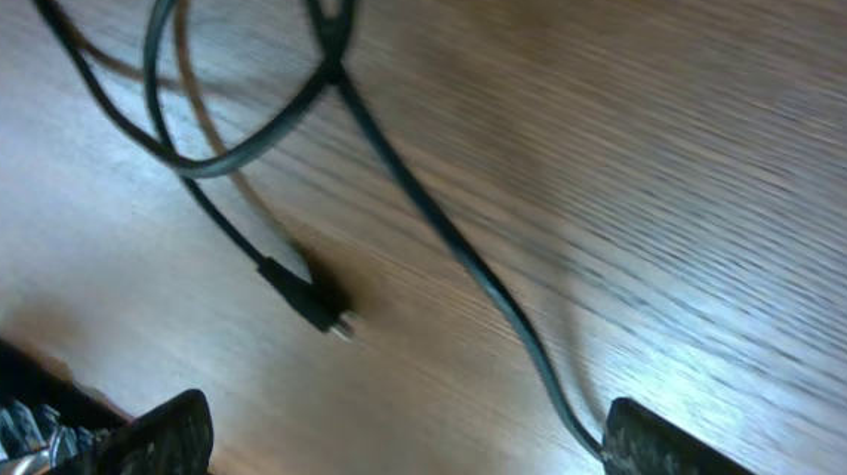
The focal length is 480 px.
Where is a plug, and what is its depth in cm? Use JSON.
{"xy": [319, 304], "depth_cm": 22.2}
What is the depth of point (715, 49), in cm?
12.6
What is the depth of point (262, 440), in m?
0.33
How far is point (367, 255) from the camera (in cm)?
20.9
